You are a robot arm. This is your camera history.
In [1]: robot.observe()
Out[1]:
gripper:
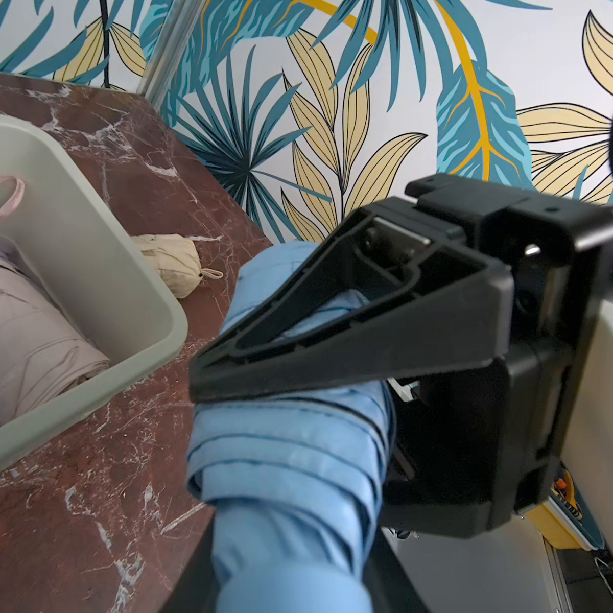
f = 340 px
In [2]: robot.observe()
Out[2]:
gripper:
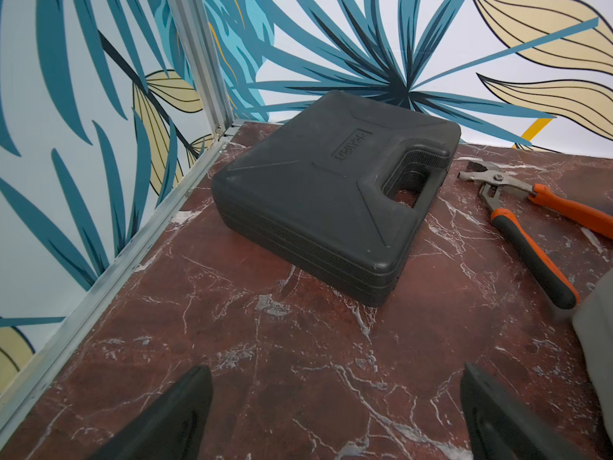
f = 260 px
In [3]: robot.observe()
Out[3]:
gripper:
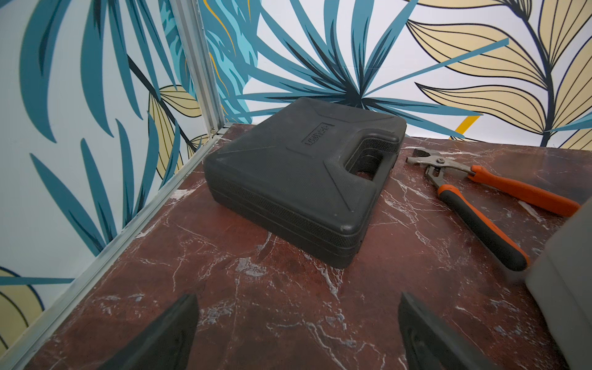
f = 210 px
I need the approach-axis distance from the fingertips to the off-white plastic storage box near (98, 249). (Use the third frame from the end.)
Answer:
approximately 20.4 cm
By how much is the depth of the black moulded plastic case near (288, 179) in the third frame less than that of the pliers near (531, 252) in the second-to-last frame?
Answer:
4.0 cm
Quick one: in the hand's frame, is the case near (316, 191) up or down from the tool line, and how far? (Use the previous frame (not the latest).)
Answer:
up 1.3 cm
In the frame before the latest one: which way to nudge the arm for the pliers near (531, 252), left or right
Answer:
right
